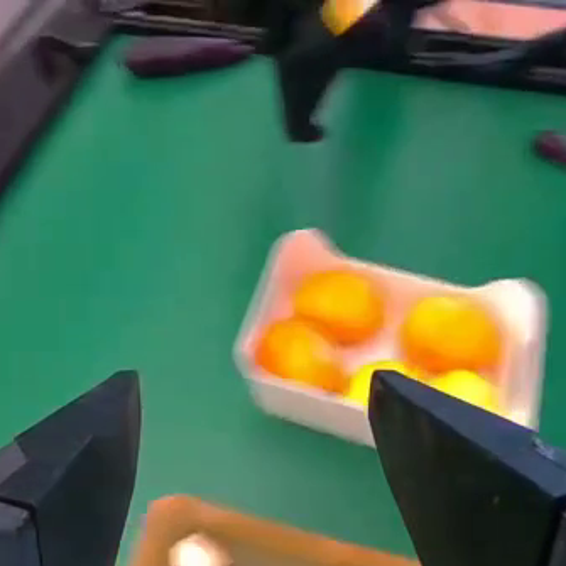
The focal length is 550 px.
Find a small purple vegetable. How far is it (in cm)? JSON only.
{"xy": [173, 56], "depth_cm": 66.7}
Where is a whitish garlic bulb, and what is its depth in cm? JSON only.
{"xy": [198, 558], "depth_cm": 36.9}
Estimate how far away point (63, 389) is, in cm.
47.6
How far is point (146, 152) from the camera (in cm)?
62.2
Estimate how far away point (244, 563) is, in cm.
39.0
